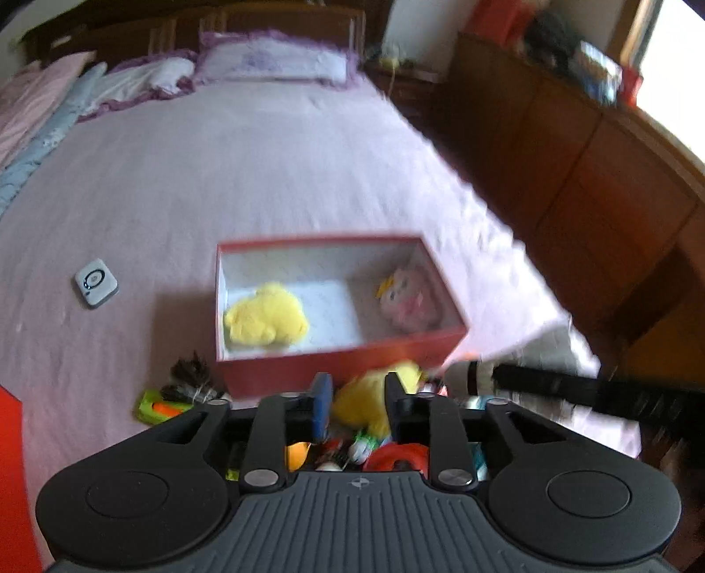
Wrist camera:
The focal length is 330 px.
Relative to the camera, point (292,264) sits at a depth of 0.444 meters.
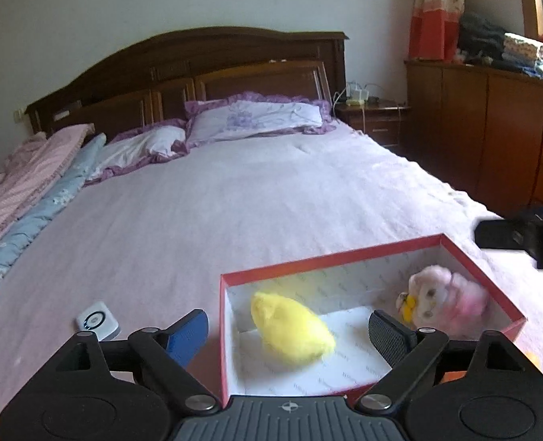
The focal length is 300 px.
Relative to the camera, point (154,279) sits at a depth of 0.491 meters.
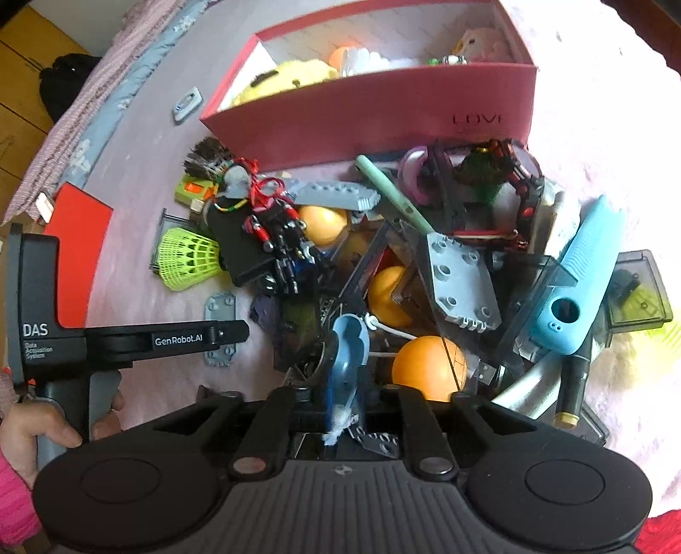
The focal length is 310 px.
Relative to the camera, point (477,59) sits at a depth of 0.199 meters.
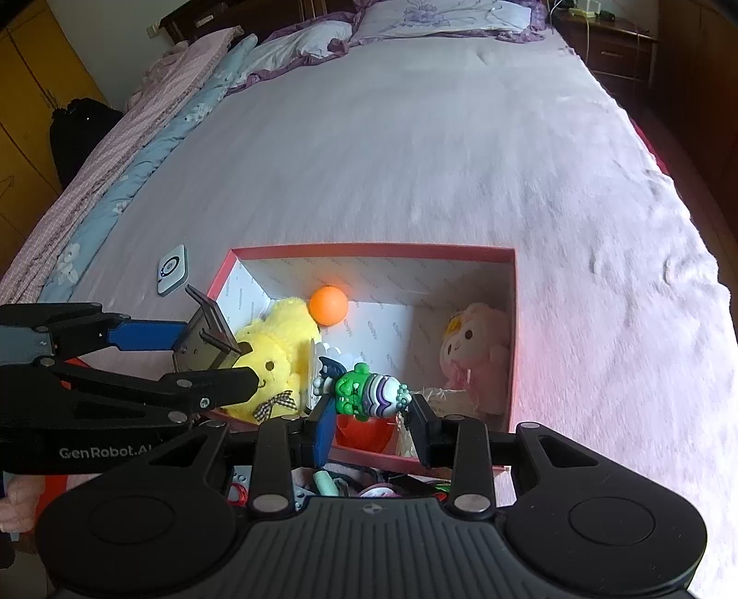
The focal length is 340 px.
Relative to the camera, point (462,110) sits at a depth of 0.550 meters.
